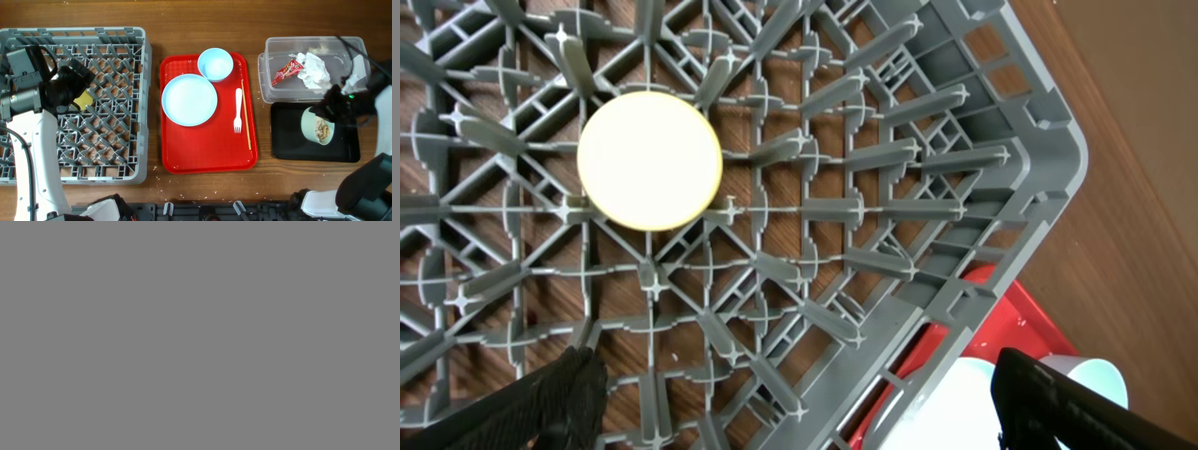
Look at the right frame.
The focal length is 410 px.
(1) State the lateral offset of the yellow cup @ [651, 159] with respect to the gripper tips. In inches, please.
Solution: 2.3 in left
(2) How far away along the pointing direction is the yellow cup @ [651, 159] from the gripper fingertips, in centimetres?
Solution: 8.8 cm
